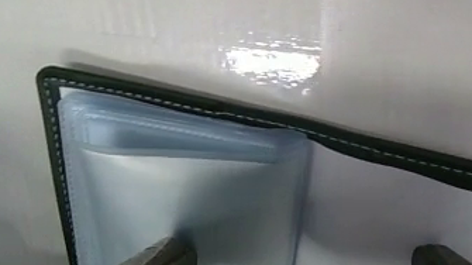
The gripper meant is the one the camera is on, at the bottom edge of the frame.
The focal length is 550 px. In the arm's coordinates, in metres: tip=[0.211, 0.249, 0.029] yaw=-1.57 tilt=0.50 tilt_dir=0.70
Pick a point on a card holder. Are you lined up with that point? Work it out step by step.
Card holder: at (306, 216)
Spot straight below the gripper: (329, 224)
Error right in the image ≈ -0.007 m
Error up in the image ≈ 0.002 m
Image right, in the arm's axes = (cos(yaw), sin(yaw)) = (cos(-1.57), sin(-1.57)) = (0.001, -1.000)
Image up, in the arm's axes = (-sin(yaw), cos(yaw)) = (1.000, 0.001)
Move = error right · image right + error up · image up = -0.007 · (0.001, -1.000) + 0.002 · (1.000, 0.001) = (0.002, 0.007) m
Goal = tip + move = (0.211, 0.249) + (0.002, 0.007) = (0.213, 0.256) m
Distance to move = √(0.002² + 0.007²) = 0.007 m
Lined up (within 0.02 m)? 0.007 < 0.02, so yes
